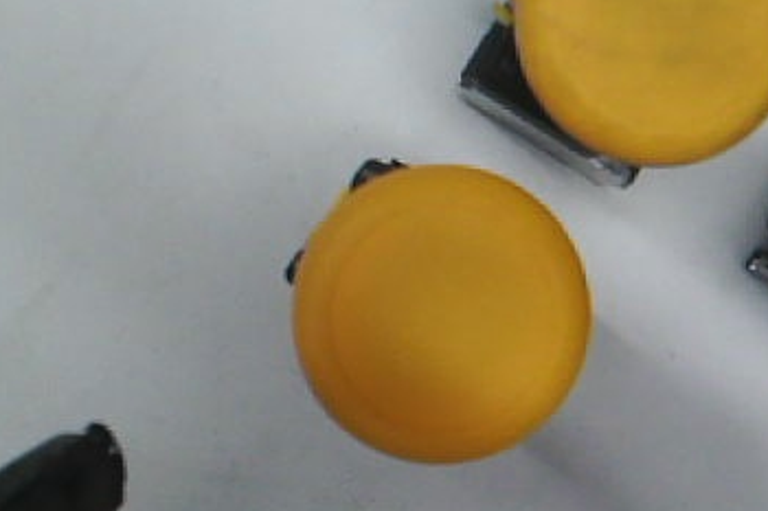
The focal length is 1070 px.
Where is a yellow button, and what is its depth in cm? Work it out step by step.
Location: (439, 321)
Opposite edges: (295, 314), (591, 314)
Size in pixels = 591 - 295 = 296 px
Real size ~ 3.8 cm
Depth = focal length * real size / size in pixels = 1070 * 3.8 / 296 = 13.7 cm
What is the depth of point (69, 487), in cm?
9.2
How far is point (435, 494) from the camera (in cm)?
21.1
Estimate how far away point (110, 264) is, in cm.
20.3
